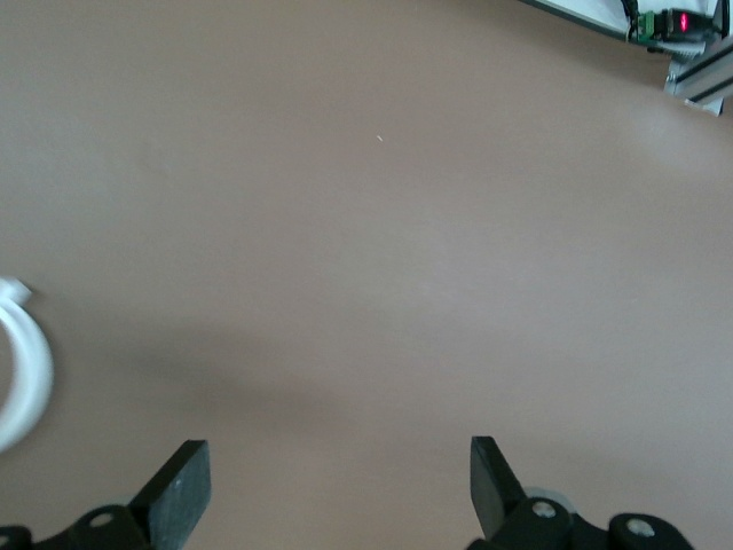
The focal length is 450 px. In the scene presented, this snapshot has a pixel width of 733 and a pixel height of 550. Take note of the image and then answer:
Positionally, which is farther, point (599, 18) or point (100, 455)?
point (599, 18)

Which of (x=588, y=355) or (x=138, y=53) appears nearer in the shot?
(x=138, y=53)

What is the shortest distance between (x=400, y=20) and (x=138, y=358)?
422 millimetres

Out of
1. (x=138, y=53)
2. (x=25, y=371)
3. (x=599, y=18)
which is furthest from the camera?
(x=599, y=18)

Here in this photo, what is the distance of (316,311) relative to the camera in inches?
17.15

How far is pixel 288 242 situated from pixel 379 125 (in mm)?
149

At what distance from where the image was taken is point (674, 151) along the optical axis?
48.6 cm

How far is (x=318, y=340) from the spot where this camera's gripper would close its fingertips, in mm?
274

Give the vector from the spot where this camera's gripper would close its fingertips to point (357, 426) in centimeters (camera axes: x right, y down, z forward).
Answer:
(-0.2, 8.3, 27.4)

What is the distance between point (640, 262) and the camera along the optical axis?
18.84 inches

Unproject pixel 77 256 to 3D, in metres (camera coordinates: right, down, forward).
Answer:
(-0.272, -0.022, 0.409)

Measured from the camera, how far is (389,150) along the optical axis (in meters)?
0.447

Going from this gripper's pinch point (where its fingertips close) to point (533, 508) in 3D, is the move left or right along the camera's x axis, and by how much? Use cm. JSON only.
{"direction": "right", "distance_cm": 4.9}

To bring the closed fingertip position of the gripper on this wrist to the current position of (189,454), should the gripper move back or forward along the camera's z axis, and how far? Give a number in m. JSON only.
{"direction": "back", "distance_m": 0.027}

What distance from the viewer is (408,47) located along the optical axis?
45.1 cm

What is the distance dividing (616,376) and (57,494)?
563mm

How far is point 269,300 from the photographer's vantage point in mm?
430

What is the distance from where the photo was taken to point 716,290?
1.604 feet

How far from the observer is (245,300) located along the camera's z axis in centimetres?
42.7

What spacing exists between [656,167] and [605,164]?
0.202ft

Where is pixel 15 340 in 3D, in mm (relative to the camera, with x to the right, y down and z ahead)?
(-316, 54, 392)

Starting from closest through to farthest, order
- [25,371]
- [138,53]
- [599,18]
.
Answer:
1. [25,371]
2. [138,53]
3. [599,18]

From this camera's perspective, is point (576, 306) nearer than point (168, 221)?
No

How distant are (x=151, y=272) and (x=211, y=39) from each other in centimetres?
23.2

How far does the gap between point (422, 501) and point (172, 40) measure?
51.4cm

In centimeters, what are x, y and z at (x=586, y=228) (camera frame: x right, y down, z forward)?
(23.2, -5.5, 47.2)

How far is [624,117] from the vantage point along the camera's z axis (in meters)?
0.480
